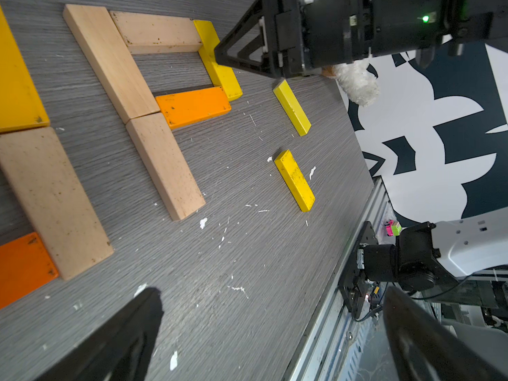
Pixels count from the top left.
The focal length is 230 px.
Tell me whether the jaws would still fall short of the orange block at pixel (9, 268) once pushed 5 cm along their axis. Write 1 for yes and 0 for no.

0

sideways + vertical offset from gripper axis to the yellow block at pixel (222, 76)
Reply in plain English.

Aligning the claw with the yellow block at pixel (222, 76) in the end effector's frame takes 53 mm left and 58 mm up.

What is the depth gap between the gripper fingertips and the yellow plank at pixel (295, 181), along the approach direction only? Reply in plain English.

Measured along the approach axis, the fingertips are short of the yellow plank at pixel (295, 181) by 240 mm.

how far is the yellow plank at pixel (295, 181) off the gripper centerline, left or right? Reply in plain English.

Laterally, the yellow plank at pixel (295, 181) lies away from the gripper tips by 45 mm right.

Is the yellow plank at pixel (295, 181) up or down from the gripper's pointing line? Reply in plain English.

In the end effector's frame, the vertical direction toward the yellow plank at pixel (295, 181) is down.

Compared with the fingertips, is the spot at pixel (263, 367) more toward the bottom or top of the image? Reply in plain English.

The spot at pixel (263, 367) is nearer the bottom of the image than the fingertips.

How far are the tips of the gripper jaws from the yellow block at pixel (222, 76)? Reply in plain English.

The separation between the fingertips and the yellow block at pixel (222, 76) measures 251 mm.

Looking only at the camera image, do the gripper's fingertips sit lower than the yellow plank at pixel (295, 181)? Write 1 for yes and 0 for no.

1.

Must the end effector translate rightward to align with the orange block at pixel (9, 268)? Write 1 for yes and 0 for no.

0

